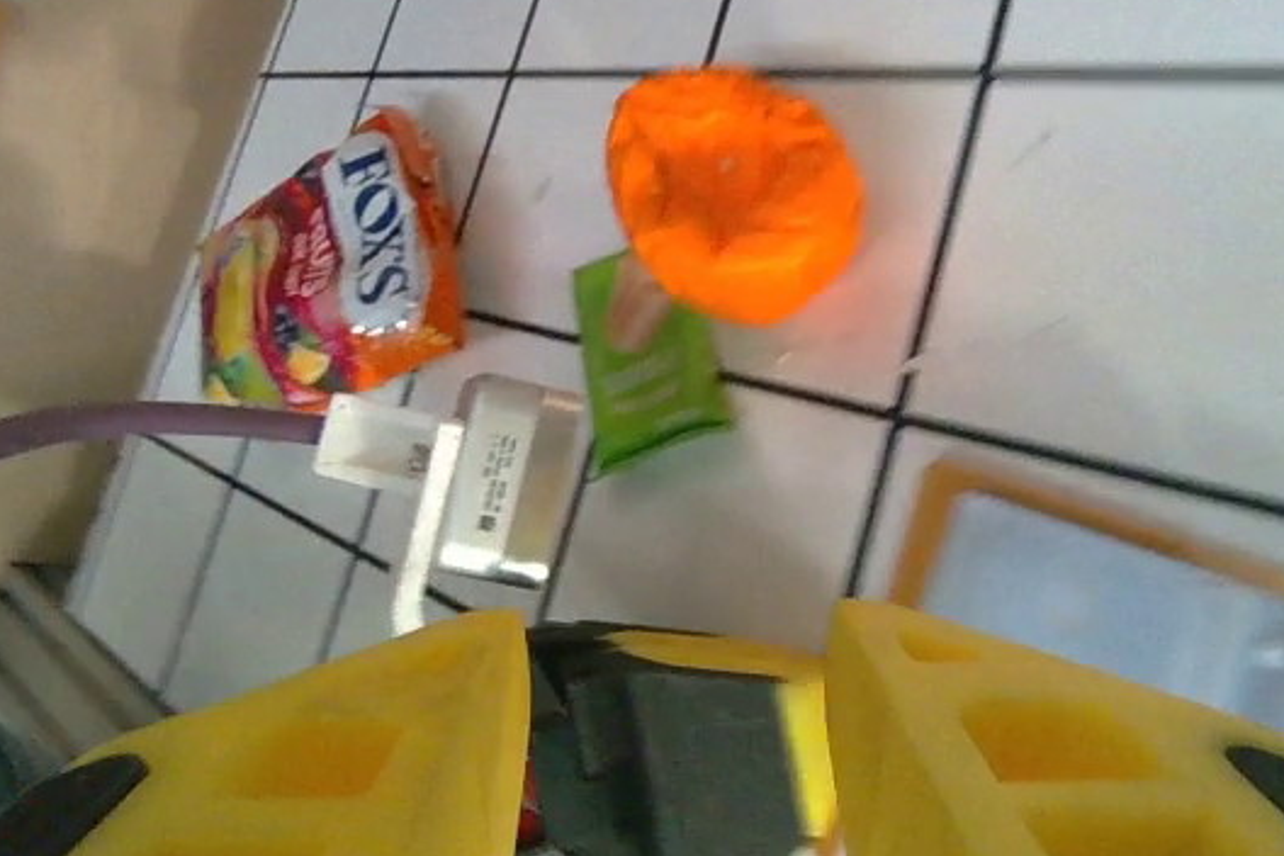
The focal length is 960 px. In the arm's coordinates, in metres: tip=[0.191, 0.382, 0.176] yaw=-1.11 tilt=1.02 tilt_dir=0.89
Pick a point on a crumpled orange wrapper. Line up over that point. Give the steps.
Crumpled orange wrapper: at (738, 190)
Where the gripper would land: (1081, 690)
Offset right in the picture ≈ -0.050 m
Offset up in the picture ≈ 0.121 m
Picture right, in the arm's axes = (cos(yaw), sin(yaw)) = (cos(-1.11), sin(-1.11)) = (0.445, -0.896)
Picture up, in the arm's axes = (-sin(yaw), cos(yaw)) = (0.896, 0.445)
Move = offset right × picture right + offset up × picture up = -0.050 × (0.445, -0.896) + 0.121 × (0.896, 0.445) = (0.086, 0.099) m
Target = tip + move = (0.191, 0.382) + (0.086, 0.099) = (0.277, 0.481) m
Distance to move = √(0.086² + 0.099²) = 0.131 m
Lined up to begin with (within 0.02 m)? 0.131 ≥ 0.02, so no
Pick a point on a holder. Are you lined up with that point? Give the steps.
Holder: at (1139, 611)
Where the gripper would land: (1081, 690)
Offset right in the picture ≈ 0.017 m
Offset up in the picture ≈ 0.015 m
Picture right, in the arm's axes = (cos(yaw), sin(yaw)) = (cos(-1.11), sin(-1.11)) = (0.445, -0.896)
Picture up, in the arm's axes = (-sin(yaw), cos(yaw)) = (0.896, 0.445)
Move = offset right × picture right + offset up × picture up = 0.017 × (0.445, -0.896) + 0.015 × (0.896, 0.445) = (0.021, -0.009) m
Target = tip + move = (0.191, 0.382) + (0.021, -0.009) = (0.212, 0.373) m
Distance to move = √(0.021² + (-0.009)²) = 0.023 m
Lined up (within 0.02 m)? 0.023 ≥ 0.02, so no
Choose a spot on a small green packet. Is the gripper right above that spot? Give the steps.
Small green packet: at (652, 368)
Where the gripper would land: (1081, 690)
Offset right in the picture ≈ -0.102 m
Offset up in the picture ≈ 0.095 m
Picture right, in the arm's axes = (cos(yaw), sin(yaw)) = (cos(-1.11), sin(-1.11)) = (0.445, -0.896)
Picture up, in the arm's axes = (-sin(yaw), cos(yaw)) = (0.896, 0.445)
Move = offset right × picture right + offset up × picture up = -0.102 × (0.445, -0.896) + 0.095 × (0.896, 0.445) = (0.040, 0.134) m
Target = tip + move = (0.191, 0.382) + (0.040, 0.134) = (0.231, 0.516) m
Distance to move = √(0.040² + 0.134²) = 0.140 m
Lined up (within 0.02 m)? 0.140 ≥ 0.02, so no
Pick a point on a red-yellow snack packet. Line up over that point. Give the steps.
Red-yellow snack packet: at (331, 276)
Where the gripper would land: (1081, 690)
Offset right in the picture ≈ -0.231 m
Offset up in the picture ≈ 0.154 m
Picture right, in the arm's axes = (cos(yaw), sin(yaw)) = (cos(-1.11), sin(-1.11)) = (0.445, -0.896)
Picture up, in the arm's axes = (-sin(yaw), cos(yaw)) = (0.896, 0.445)
Move = offset right × picture right + offset up × picture up = -0.231 × (0.445, -0.896) + 0.154 × (0.896, 0.445) = (0.035, 0.276) m
Target = tip + move = (0.191, 0.382) + (0.035, 0.276) = (0.226, 0.658) m
Distance to move = √(0.035² + 0.276²) = 0.278 m
Lined up to begin with (within 0.02 m)? 0.278 ≥ 0.02, so no
